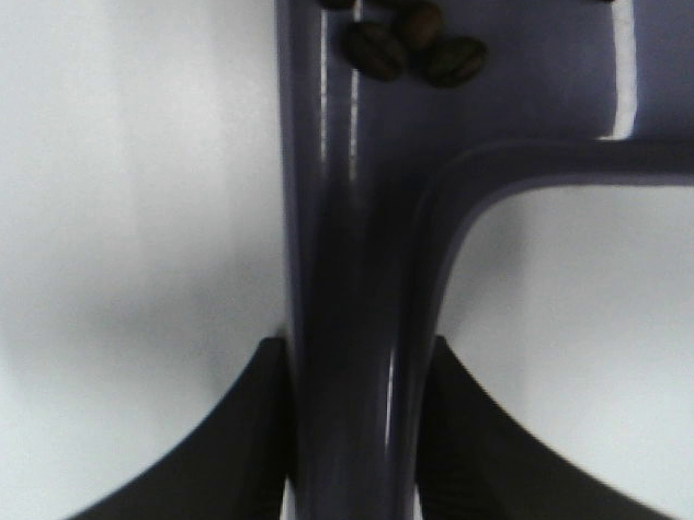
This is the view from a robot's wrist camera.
the camera and the spot at [242, 481] less than 46 mm apart? Return JSON.
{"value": false}
I want to know how far the spot at [31, 191] is from the camera. In mm, please. Return JSON.
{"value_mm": 107}
How long would a straight line from the spot at [31, 191] to the spot at [562, 382] be? In mm, please. Return JSON.
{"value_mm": 125}
The spot at [485, 333] is how far from the camera? In mm, please. Return JSON.
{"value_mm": 126}
I need to know if the spot at [236, 178] is closer than 80 mm to the camera. Return JSON.
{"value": false}
What's nearer the camera in this picture, the spot at [562, 382] or the spot at [126, 93]? Return JSON.
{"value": "spot at [126, 93]"}
Is the spot at [541, 276] more than 83 mm from where the picture was taken? Return JSON.
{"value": true}
